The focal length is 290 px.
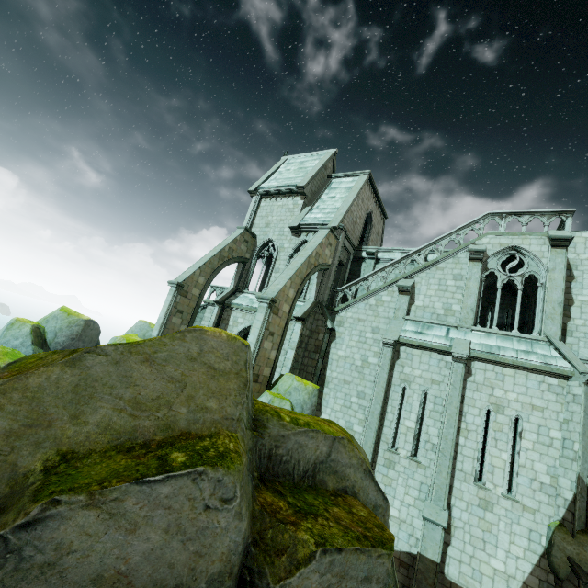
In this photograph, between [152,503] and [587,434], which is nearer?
[152,503]

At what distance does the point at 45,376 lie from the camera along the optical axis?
4660 millimetres

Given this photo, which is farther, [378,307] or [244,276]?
[244,276]

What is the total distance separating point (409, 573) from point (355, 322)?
11.0 meters

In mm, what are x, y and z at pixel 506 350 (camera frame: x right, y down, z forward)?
(9241, 2455, 12773)

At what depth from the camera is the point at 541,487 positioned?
35.7ft

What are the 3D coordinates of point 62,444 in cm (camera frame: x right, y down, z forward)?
(-327, 212, 415)

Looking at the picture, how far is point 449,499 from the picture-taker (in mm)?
11977

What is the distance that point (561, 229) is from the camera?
49.2 ft

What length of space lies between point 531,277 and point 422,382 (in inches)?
353

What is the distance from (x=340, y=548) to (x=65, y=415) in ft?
15.4

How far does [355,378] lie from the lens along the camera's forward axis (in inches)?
645

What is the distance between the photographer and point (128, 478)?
146 inches

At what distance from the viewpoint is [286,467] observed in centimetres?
618

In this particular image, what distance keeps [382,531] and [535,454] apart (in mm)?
9614

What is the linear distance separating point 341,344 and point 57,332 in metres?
14.2

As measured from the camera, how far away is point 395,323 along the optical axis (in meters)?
15.7

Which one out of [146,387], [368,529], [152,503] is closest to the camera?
[152,503]

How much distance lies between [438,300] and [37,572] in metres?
16.6

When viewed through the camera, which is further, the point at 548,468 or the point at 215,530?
the point at 548,468

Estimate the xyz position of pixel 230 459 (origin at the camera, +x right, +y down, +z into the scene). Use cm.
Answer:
(-97, 253, 448)

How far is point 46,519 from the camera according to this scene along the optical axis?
10.4 ft

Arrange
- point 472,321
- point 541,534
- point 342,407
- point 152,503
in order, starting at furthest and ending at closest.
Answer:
point 342,407 → point 472,321 → point 541,534 → point 152,503
